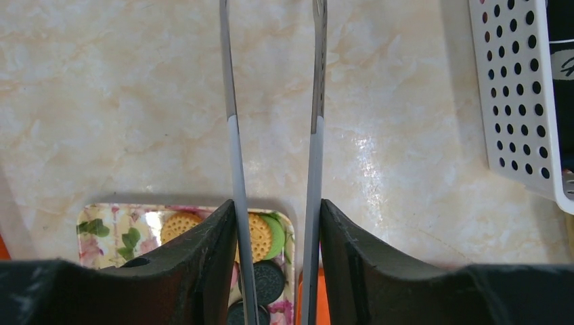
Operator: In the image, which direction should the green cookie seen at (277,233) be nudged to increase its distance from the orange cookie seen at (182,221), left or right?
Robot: Right
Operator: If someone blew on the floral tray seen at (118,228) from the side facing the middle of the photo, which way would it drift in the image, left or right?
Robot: Left
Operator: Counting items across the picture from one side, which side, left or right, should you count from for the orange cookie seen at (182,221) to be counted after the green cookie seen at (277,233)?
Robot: Right
